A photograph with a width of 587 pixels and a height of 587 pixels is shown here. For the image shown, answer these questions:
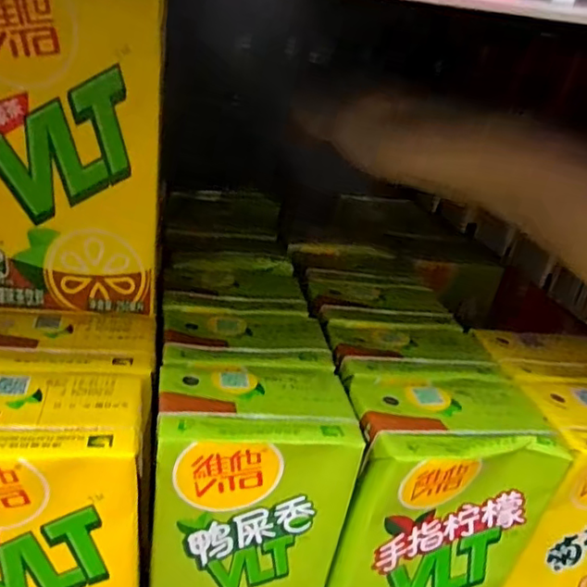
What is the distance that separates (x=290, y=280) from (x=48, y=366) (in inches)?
5.19

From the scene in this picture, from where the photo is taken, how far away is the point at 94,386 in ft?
0.57

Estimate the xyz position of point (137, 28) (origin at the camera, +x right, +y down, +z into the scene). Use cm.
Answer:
(-4.7, -7.6, 18.2)

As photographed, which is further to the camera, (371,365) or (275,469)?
(371,365)

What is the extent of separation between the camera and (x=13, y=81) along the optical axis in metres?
0.18

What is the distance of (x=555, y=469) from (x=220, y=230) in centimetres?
21.8

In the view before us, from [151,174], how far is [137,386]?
0.239ft

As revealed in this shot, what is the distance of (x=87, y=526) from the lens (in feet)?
0.52

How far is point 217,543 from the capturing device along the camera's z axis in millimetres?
179

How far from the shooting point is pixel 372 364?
0.22m

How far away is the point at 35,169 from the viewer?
0.19 meters

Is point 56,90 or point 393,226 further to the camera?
point 393,226

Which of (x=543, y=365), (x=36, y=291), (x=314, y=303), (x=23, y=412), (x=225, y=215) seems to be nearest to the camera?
(x=23, y=412)

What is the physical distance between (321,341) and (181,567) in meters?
0.10

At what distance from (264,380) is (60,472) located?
7.2 centimetres

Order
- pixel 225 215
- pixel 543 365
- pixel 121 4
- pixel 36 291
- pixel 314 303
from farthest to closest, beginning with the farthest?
pixel 225 215, pixel 314 303, pixel 543 365, pixel 36 291, pixel 121 4

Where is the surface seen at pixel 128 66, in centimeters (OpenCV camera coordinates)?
(-5.1, -6.7, 18.6)

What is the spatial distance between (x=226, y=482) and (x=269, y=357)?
54mm

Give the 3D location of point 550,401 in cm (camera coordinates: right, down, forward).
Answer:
(9.2, 4.1, 21.1)

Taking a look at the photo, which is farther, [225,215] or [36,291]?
[225,215]

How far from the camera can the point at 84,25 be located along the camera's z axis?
7.07 inches

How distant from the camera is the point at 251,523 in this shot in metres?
0.18

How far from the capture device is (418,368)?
0.22 meters
